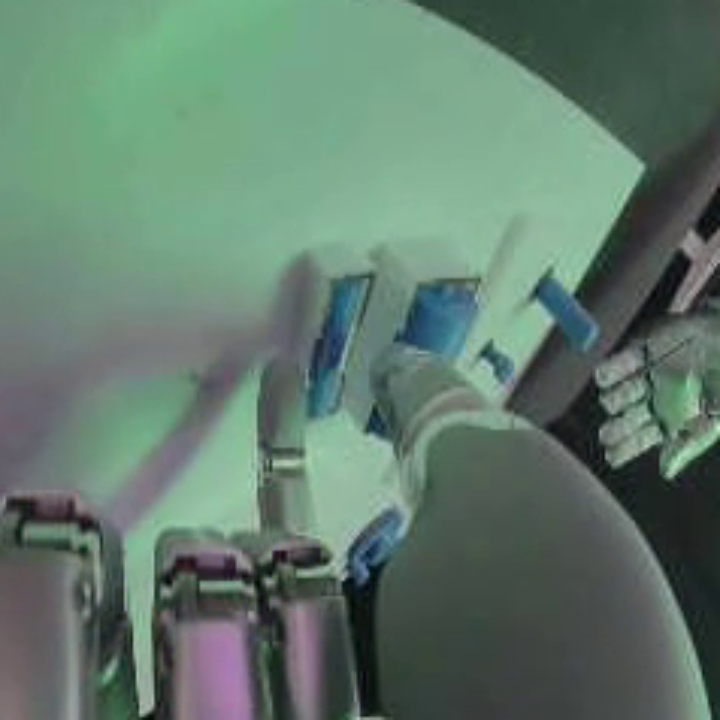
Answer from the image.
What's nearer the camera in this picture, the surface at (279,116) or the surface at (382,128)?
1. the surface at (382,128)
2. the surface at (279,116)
2
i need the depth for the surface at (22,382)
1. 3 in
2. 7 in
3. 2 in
1
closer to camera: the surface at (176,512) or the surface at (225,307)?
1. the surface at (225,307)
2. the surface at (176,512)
1
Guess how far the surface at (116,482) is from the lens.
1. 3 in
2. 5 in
2
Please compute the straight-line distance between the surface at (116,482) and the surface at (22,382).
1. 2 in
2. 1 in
1
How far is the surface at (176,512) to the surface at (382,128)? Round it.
5 in
